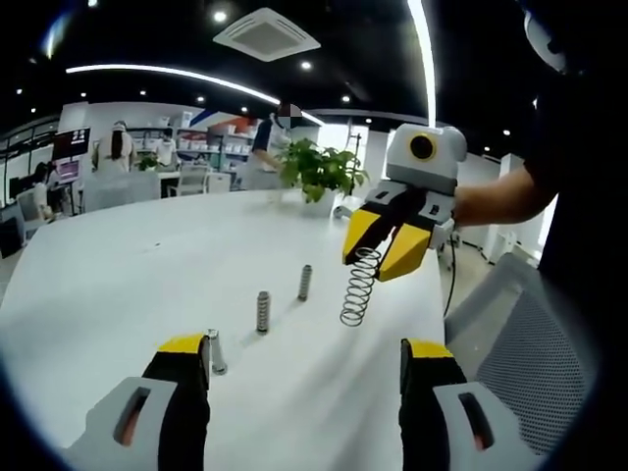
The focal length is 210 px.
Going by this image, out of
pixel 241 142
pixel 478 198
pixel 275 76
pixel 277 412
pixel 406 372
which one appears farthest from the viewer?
pixel 241 142

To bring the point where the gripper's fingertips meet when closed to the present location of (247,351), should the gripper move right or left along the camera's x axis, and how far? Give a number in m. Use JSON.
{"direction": "left", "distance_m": 0.074}

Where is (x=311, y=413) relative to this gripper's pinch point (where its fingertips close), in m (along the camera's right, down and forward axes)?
(-0.003, 0.096, 0.025)

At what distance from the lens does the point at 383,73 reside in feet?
8.319

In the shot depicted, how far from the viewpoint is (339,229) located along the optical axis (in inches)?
28.88

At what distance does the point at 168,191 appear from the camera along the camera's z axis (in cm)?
229.1

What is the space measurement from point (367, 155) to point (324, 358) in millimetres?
5419

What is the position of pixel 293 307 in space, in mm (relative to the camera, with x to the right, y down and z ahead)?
(-25, 95, 293)

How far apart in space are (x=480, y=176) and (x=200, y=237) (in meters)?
5.742

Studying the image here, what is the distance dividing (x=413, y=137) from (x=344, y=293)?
0.871 feet

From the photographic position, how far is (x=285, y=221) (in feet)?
2.399

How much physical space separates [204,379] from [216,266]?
320 mm

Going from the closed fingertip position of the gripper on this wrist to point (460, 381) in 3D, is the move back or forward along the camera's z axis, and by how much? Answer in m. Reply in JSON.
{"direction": "back", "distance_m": 0.061}

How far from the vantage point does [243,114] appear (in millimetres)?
4292

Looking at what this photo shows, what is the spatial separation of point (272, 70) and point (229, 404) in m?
4.547

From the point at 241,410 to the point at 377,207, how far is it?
0.209 meters

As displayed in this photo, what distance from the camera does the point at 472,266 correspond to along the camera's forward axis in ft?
10.079

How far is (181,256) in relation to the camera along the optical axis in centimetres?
37.2

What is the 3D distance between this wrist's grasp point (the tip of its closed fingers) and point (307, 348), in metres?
0.125

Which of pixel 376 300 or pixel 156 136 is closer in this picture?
pixel 376 300

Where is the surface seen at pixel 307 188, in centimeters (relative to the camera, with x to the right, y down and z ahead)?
(-1.4, -21.7, 81.6)

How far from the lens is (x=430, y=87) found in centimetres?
177.0

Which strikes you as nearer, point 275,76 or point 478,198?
point 478,198

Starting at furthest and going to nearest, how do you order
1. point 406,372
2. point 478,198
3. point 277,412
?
1. point 478,198
2. point 277,412
3. point 406,372

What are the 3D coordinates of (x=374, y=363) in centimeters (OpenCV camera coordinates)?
(7.4, 14.1, 20.6)

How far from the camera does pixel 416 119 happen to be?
380.0cm
